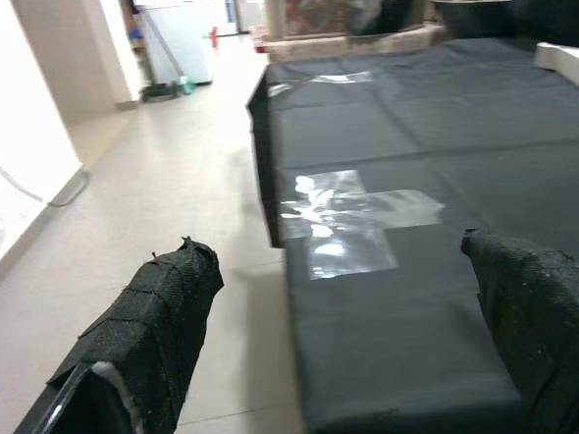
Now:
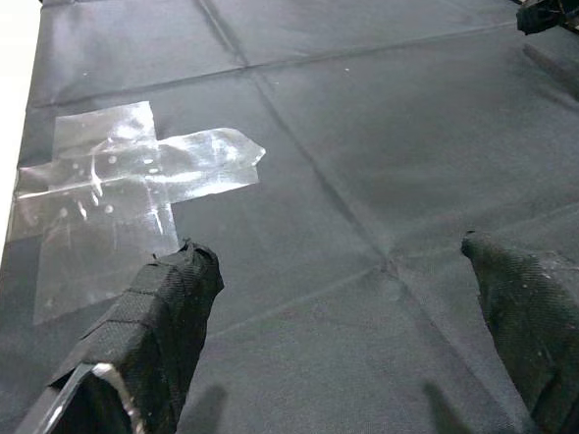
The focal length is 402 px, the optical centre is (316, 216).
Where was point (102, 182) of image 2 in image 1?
[333, 213]
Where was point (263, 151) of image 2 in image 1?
[441, 206]
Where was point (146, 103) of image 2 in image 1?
[355, 171]
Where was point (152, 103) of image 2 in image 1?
[359, 171]
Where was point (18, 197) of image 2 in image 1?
[283, 217]
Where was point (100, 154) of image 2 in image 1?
[329, 198]
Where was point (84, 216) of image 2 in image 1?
[326, 230]
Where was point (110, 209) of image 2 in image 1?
[341, 229]
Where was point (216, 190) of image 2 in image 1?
[411, 225]
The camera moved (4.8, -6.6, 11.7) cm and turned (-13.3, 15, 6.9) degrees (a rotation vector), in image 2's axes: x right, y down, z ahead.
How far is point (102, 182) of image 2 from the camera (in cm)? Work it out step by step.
Match in image 1: (333, 213)
Lens distortion: small
Without the rotation = (333, 213) rotated by (13.3, -15, -6.9) degrees = (219, 121)
Parallax in x = 219 − 102 = 117 px
Pixels from centre = 219 − 316 = -97 px
Depth = (focal length × move right − pixels from centre × move ahead) / parallax = (402 × 4.8 − (-97) × 11.7) / 117 = (1929.6 − (-1134.9)) / 117 = 3064.5 / 117 = 26.2 cm
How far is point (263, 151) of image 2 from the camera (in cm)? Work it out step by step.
Match in image 1: (441, 206)
Lens distortion: small
Without the rotation = (441, 206) rotated by (13.3, -15, -6.9) degrees = (326, 104)
Parallax in x = 326 − 263 = 63 px
Pixels from centre = 326 − 316 = 10 px
Depth = (focal length × move right − pixels from centre × move ahead) / parallax = (402 × 4.8 − 10 × 11.7) / 63 = (1929.6 − 117) / 63 = 1812.6 / 63 = 28.8 cm
